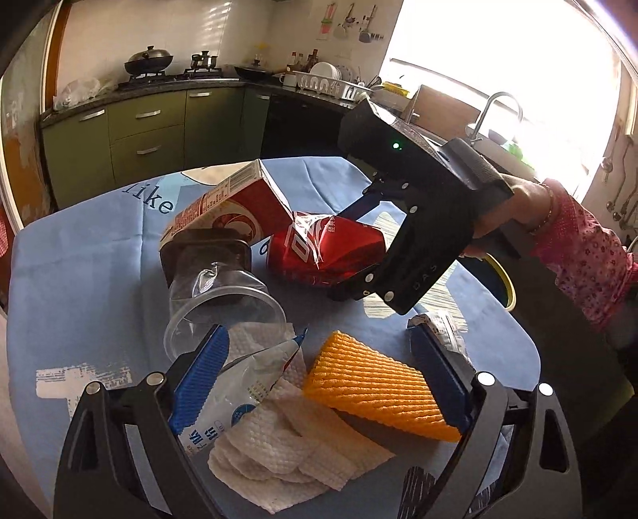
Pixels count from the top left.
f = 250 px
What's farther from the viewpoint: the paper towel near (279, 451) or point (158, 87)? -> Point (158, 87), by depth.
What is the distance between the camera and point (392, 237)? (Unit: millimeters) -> Point (392, 237) sits about 357 mm away.
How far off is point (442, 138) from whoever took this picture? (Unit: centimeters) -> Looks like 108.4 cm.
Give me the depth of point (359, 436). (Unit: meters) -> Depth: 0.147 m.
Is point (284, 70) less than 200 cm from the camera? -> Yes
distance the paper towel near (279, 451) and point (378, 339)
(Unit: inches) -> Looks like 5.5 in.
